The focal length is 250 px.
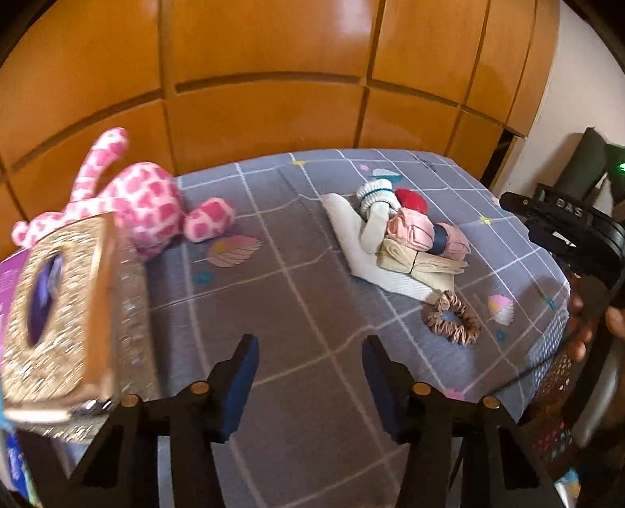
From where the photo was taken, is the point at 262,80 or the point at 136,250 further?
the point at 262,80

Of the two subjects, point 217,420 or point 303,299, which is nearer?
point 217,420

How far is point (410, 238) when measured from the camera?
27.4cm

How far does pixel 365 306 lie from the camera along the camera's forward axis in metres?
0.247

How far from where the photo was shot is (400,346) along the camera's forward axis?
8.55 inches

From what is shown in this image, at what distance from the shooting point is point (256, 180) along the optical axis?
1.259ft

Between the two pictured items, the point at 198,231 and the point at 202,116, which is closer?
the point at 198,231

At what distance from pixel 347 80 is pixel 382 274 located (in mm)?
414

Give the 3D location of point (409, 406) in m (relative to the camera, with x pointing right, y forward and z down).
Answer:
(0.032, 0.065, 0.049)

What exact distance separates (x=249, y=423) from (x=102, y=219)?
20.5 cm

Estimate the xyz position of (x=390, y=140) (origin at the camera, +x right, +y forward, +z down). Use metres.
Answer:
(0.202, 0.579, -0.300)

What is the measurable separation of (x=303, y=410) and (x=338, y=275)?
0.485ft

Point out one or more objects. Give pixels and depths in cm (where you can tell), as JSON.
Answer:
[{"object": "gold glittery tissue box", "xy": [70, 316]}, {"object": "pink spotted plush", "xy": [143, 203], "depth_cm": 18.6}, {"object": "purple box", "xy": [0, 284]}]

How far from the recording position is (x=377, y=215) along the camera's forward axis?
0.298 m

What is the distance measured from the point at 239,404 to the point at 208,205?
244 millimetres

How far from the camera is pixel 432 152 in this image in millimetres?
673

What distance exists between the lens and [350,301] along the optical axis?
249 mm

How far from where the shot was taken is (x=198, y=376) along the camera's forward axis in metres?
0.175
